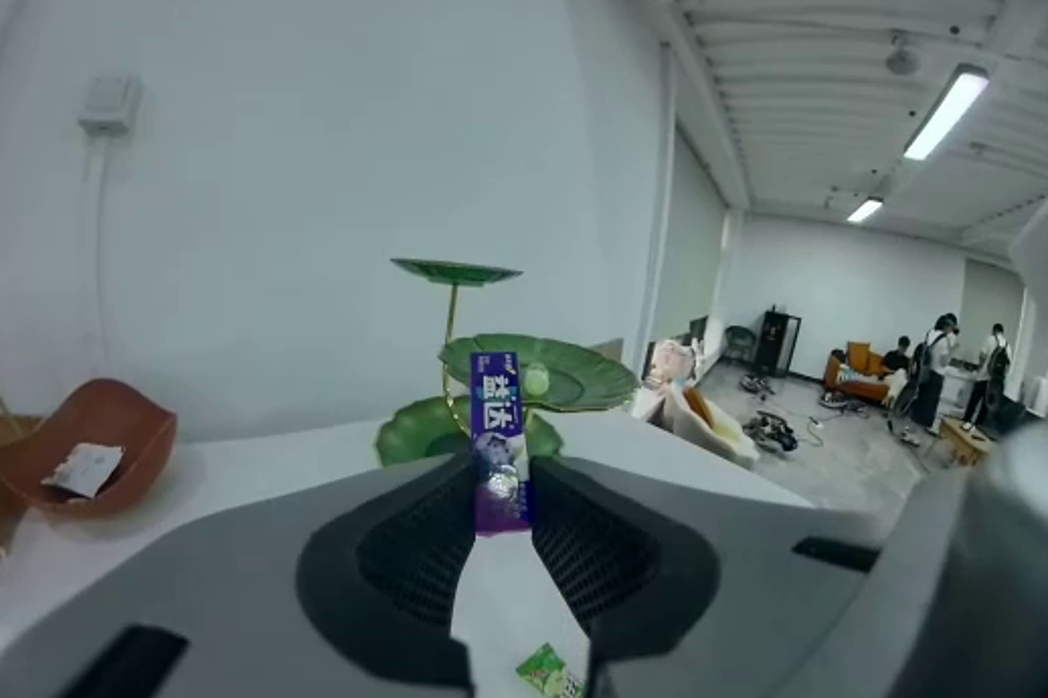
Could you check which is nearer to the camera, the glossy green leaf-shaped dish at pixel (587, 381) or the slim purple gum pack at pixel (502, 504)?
the slim purple gum pack
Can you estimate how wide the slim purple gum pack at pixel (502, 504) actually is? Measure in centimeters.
1.9 cm
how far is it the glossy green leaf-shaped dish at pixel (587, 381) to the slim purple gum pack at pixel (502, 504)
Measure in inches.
9.6 in
